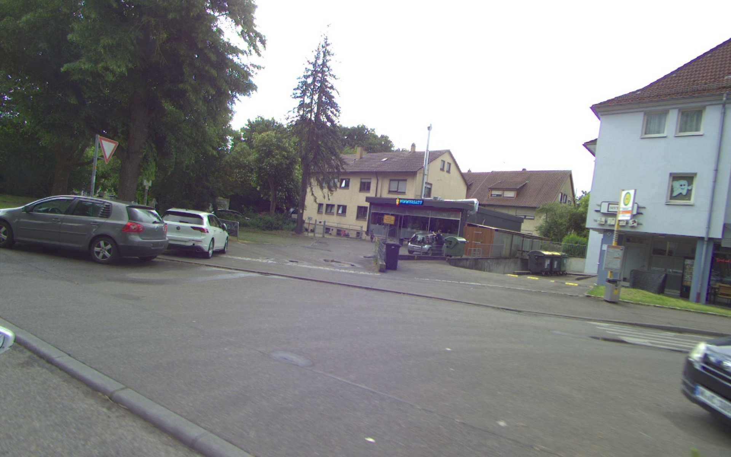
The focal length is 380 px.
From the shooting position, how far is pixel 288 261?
14557 mm

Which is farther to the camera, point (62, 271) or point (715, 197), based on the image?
point (715, 197)

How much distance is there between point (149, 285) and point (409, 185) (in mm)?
28962

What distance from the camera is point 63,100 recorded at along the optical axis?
15.6 m

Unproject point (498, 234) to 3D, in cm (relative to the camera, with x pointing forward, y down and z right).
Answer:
(2815, -30, 980)

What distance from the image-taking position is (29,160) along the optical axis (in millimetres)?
30492

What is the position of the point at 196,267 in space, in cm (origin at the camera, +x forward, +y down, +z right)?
(1068, 77, -485)

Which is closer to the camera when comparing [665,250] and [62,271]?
[62,271]

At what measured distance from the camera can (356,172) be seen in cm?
3879

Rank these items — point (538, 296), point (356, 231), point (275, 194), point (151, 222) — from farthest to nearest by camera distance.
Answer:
1. point (356, 231)
2. point (275, 194)
3. point (538, 296)
4. point (151, 222)

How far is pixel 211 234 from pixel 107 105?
9014 millimetres

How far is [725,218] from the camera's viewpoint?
16045 mm

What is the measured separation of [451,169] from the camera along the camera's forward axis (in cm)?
3805

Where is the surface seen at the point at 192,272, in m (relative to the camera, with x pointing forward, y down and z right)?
(9.35, 0.80, -4.35)

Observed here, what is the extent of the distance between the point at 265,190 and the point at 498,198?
32.5 m

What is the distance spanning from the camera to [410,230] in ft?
109

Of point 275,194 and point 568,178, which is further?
point 568,178

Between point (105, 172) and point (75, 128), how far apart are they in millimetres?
40932

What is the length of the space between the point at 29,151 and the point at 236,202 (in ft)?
82.8

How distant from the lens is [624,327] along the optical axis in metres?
9.42

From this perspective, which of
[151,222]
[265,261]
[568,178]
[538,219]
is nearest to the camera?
[151,222]

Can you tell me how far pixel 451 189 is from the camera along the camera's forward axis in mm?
38454

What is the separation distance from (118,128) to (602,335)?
17964 mm
